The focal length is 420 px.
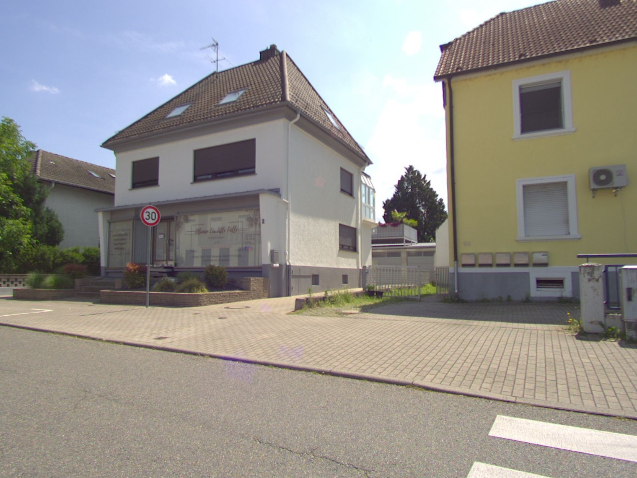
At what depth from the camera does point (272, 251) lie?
15.7 metres

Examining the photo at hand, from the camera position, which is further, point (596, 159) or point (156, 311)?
point (596, 159)

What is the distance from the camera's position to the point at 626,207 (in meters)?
12.0

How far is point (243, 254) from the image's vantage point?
1639cm

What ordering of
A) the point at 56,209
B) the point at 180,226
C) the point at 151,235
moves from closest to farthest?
the point at 180,226 < the point at 151,235 < the point at 56,209

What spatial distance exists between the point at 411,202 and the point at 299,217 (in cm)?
6399

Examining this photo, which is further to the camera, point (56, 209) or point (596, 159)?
point (56, 209)

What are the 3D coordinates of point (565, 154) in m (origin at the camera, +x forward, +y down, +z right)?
(12.68, -2.38, 7.12)

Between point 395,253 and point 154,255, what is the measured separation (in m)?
23.7

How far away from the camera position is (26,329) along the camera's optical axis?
8359mm

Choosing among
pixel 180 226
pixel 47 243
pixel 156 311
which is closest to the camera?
pixel 156 311

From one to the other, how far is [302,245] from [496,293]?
25.6ft

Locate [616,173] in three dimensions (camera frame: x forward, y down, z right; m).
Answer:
(11.73, -1.69, 7.90)

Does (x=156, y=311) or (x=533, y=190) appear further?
(x=533, y=190)

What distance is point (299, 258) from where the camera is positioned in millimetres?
17509

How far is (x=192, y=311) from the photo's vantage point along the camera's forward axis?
11.1 meters

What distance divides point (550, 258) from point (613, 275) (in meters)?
5.40

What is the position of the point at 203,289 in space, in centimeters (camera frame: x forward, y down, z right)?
(1269, 152, -358)

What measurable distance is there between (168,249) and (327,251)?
7.44 metres

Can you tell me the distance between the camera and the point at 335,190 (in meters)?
21.3

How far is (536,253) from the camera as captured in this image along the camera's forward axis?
12654mm

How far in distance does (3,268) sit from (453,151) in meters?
20.6

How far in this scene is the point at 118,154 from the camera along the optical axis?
20.9m
